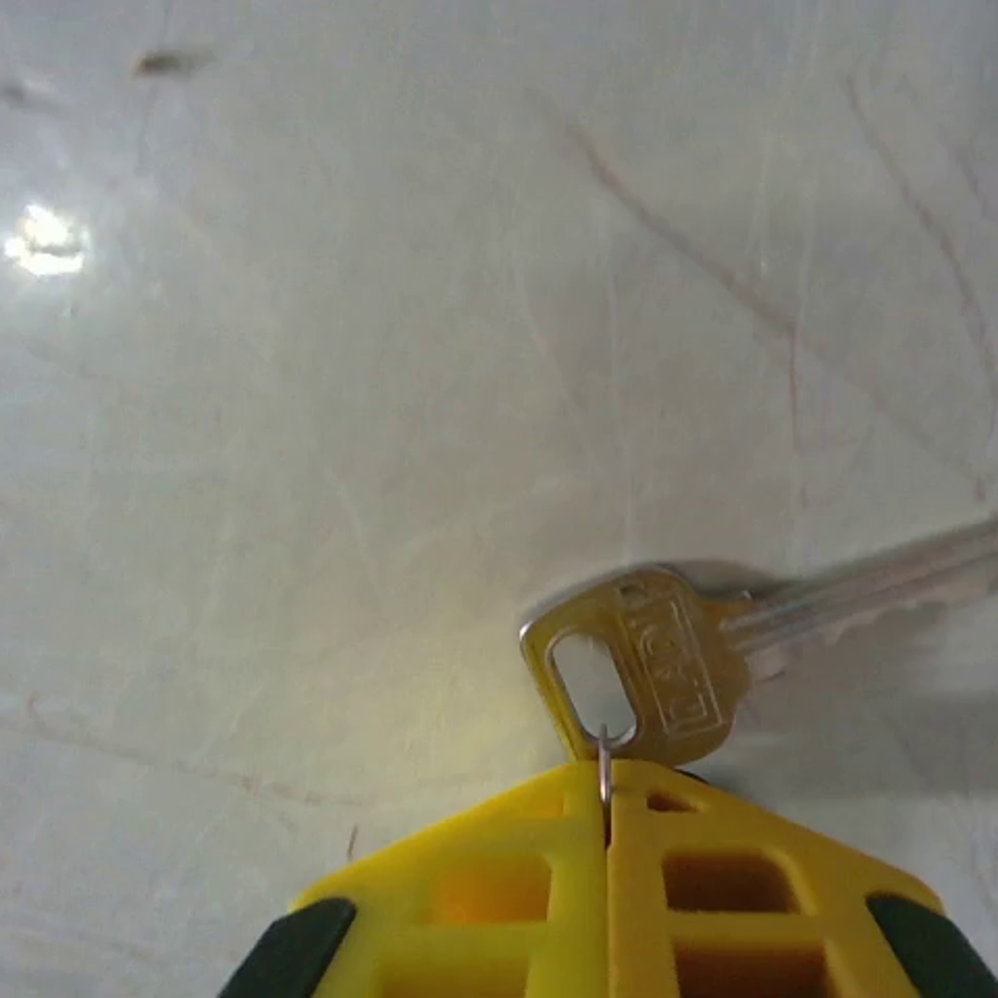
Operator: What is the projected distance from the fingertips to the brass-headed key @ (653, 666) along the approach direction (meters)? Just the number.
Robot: 0.005
